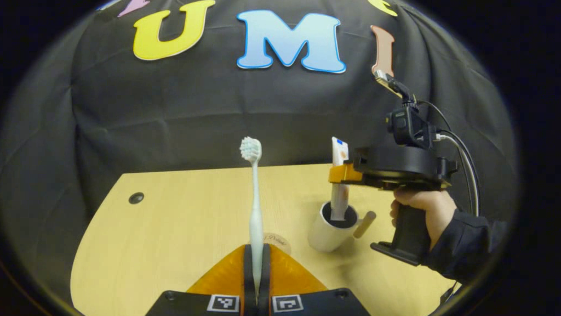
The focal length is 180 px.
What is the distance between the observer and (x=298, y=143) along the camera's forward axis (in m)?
0.770

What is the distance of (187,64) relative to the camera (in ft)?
1.638

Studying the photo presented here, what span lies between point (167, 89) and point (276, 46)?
0.449 metres

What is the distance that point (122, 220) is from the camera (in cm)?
32.4

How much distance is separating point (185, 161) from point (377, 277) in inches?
32.66

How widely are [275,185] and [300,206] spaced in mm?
123

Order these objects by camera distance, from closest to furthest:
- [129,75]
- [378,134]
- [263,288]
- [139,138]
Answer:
[263,288] < [129,75] < [139,138] < [378,134]

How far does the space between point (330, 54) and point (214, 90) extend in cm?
49.1

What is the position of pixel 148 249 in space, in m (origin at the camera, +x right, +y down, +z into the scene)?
(-0.300, 0.235, 0.264)

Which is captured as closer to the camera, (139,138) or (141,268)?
(141,268)

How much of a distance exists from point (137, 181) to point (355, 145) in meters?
0.993

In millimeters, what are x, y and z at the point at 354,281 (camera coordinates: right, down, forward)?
(174, 285, 261)

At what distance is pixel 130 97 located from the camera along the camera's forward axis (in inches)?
18.93

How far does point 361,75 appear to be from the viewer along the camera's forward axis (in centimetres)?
64.2

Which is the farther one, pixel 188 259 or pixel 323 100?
pixel 323 100

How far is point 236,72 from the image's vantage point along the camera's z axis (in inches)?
22.37

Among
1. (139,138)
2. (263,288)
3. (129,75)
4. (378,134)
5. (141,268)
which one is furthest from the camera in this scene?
(378,134)

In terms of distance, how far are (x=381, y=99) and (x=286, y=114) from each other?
1.626ft

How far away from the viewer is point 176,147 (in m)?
0.652

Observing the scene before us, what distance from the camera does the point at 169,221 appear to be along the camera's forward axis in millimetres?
359

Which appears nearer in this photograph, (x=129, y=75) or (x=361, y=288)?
(x=361, y=288)

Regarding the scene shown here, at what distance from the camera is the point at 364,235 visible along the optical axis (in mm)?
389

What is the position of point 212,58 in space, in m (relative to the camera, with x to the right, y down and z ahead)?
(-0.229, -0.426, 0.515)
